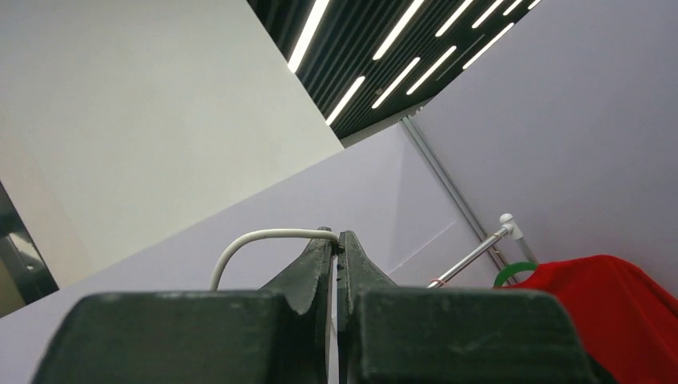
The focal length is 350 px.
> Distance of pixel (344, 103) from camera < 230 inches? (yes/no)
yes
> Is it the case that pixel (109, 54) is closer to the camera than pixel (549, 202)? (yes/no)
no
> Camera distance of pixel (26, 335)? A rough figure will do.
24 inches
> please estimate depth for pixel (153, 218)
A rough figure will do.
39 inches
